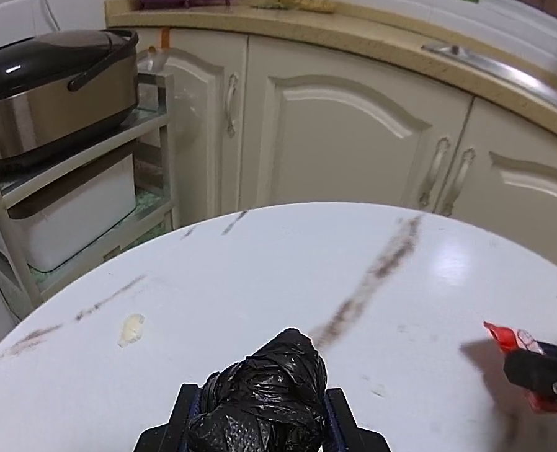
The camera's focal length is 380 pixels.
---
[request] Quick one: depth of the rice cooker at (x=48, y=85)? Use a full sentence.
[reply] The estimated depth of the rice cooker at (x=48, y=85) from the camera is 0.550 meters.
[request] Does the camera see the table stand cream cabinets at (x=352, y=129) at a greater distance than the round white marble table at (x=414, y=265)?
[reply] Yes.
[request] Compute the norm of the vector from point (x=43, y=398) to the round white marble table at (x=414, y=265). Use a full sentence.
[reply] The estimated distance from the round white marble table at (x=414, y=265) to point (x=43, y=398) is 0.253 meters.
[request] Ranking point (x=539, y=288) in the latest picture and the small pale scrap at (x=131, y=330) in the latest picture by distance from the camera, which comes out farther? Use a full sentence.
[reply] Of the pair point (x=539, y=288) in the latest picture and the small pale scrap at (x=131, y=330) in the latest picture, the one farther out is point (x=539, y=288) in the latest picture.
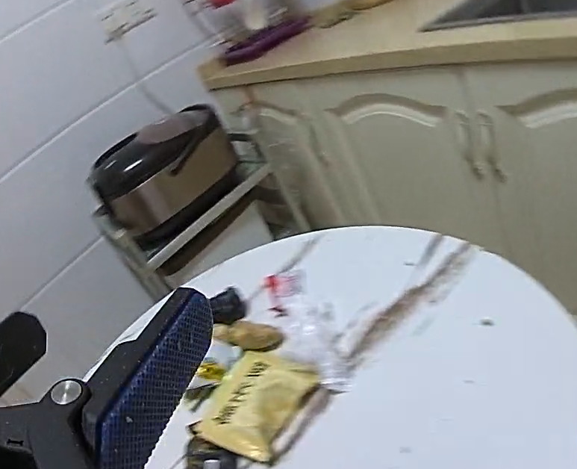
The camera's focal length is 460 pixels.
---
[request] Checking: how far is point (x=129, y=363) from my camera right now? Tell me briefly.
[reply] The camera sees point (x=129, y=363) at a depth of 0.089 meters.
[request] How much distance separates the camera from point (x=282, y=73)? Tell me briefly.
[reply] The distance from the camera to point (x=282, y=73) is 1.033 meters.
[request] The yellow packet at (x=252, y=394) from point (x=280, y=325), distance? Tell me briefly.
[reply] Straight-line distance, the yellow packet at (x=252, y=394) to point (x=280, y=325): 0.108 meters.
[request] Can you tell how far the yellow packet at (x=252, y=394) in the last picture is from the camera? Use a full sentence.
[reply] The camera sees the yellow packet at (x=252, y=394) in the last picture at a depth of 0.376 meters.
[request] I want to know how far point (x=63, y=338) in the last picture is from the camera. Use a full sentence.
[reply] Point (x=63, y=338) in the last picture lies at roughly 1.239 meters from the camera.
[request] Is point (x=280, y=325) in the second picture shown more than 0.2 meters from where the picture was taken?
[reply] Yes.
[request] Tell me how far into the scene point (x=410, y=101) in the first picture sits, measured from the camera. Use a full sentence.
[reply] The scene depth at point (x=410, y=101) in the first picture is 0.644 meters.
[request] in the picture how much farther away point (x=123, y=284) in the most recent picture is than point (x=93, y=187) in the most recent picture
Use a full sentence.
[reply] The depth of point (x=123, y=284) in the most recent picture exceeds that of point (x=93, y=187) in the most recent picture by 0.277 meters.
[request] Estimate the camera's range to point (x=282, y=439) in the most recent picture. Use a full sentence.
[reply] The distance from the camera to point (x=282, y=439) in the most recent picture is 0.359 meters.
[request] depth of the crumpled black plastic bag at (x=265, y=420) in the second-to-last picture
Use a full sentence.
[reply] Seen from the camera, the crumpled black plastic bag at (x=265, y=420) in the second-to-last picture lies at a depth of 0.096 meters.
